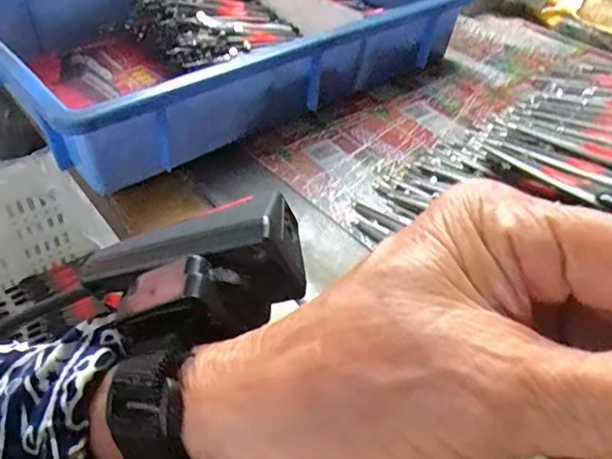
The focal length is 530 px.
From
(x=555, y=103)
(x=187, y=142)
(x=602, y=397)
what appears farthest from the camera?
(x=555, y=103)

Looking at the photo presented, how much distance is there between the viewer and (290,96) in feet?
1.458

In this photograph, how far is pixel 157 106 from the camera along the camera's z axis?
0.350 metres

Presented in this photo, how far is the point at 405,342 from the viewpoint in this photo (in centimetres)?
11.2

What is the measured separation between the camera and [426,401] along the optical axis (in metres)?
0.106

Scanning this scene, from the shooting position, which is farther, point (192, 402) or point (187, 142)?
point (187, 142)

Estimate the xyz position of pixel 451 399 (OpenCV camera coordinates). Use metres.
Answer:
(0.028, 0.033, 0.104)

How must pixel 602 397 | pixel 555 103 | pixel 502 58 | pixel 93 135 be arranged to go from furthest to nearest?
pixel 502 58
pixel 555 103
pixel 93 135
pixel 602 397

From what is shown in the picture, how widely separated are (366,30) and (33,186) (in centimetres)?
42.9

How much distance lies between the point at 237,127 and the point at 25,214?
373 mm

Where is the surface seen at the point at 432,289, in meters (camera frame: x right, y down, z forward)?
(0.027, 0.013, 0.118)

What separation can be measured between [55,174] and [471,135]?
1.530 feet

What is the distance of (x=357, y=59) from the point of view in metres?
0.477

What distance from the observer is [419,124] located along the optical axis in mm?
486

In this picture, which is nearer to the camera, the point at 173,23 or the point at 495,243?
the point at 495,243

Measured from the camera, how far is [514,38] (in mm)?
623

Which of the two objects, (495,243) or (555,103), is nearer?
(495,243)

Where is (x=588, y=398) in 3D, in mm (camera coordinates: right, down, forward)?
(53, 32, 104)

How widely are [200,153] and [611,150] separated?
30.2cm

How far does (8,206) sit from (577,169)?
599mm

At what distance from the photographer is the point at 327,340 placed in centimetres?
11.7

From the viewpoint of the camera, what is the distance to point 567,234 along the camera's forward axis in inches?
4.76

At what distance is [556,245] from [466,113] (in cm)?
40.8
